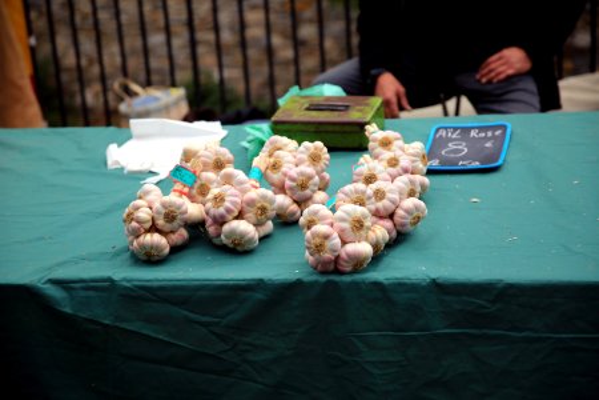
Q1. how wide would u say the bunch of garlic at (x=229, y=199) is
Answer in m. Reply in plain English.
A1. Around 0.10 meters, I'd say.

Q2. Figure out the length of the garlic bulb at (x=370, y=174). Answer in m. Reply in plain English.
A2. I'd guess 0.06 meters.

